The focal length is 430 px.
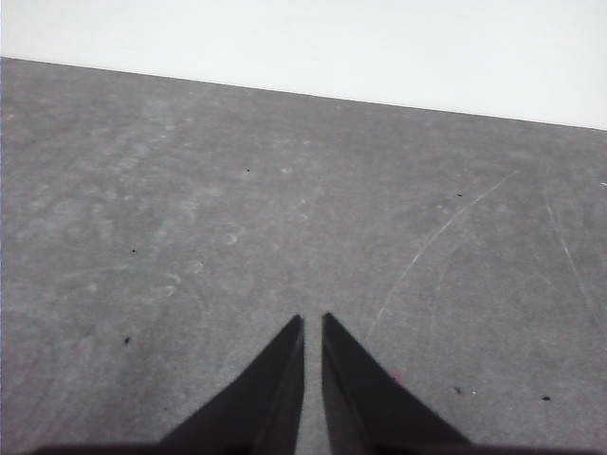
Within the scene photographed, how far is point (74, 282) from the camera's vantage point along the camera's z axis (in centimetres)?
28.7

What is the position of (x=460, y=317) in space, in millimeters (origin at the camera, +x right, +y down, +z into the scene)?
(106, 64, 303)

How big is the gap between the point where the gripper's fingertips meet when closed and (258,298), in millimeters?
178

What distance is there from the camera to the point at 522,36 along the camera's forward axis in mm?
613

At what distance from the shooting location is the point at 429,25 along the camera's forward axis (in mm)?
617

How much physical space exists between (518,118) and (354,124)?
278 mm

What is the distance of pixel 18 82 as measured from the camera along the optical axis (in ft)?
1.953

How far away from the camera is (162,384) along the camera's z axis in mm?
232

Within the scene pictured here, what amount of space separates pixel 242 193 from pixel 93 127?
0.729ft

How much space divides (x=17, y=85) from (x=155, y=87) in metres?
0.178

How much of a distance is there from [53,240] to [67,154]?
0.153 m

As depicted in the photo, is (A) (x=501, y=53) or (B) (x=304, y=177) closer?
(B) (x=304, y=177)

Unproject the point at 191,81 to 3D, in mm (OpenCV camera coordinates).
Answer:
(-191, -230, 684)

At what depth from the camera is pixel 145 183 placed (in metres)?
0.408

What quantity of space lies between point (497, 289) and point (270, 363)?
0.286 meters

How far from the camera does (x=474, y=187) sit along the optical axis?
0.481 meters

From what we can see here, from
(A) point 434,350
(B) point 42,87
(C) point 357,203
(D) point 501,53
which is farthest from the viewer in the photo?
(D) point 501,53

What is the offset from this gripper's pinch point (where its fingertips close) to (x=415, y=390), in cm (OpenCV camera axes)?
(6.0, 6.6, 12.6)

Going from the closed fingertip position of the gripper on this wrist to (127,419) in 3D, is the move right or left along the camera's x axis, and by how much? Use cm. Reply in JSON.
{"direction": "left", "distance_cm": 9.2}

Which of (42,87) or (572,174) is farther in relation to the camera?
(42,87)

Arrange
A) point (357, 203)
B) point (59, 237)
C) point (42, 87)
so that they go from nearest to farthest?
point (59, 237) < point (357, 203) < point (42, 87)

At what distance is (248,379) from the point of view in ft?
0.282

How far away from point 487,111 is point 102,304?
62.1 centimetres

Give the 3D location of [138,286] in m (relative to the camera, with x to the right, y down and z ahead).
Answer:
(-0.117, 0.041, 0.292)

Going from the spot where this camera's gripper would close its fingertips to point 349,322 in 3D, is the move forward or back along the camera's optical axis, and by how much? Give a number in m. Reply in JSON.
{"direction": "forward", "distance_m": 0.164}

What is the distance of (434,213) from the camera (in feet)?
1.384

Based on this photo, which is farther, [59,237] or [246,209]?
[246,209]
